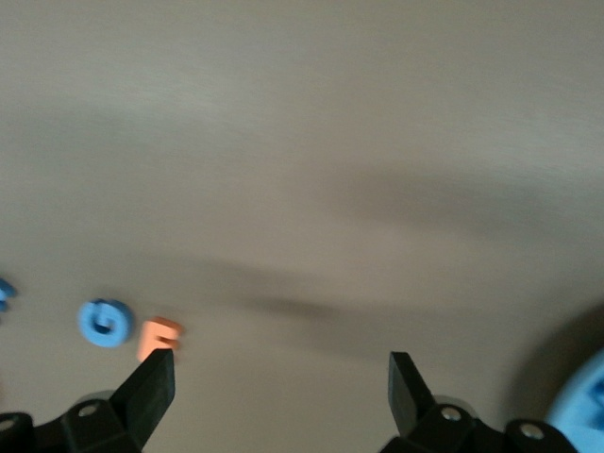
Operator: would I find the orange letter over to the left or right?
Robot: left
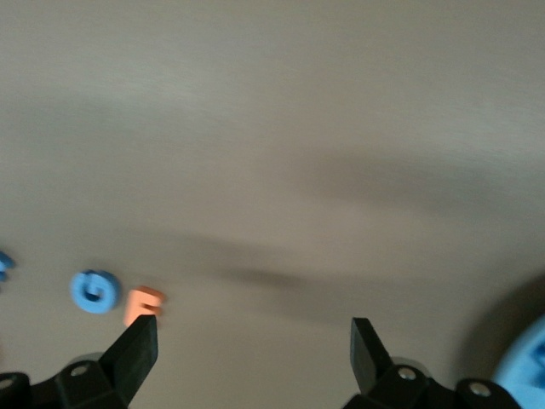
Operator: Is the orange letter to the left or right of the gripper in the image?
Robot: left
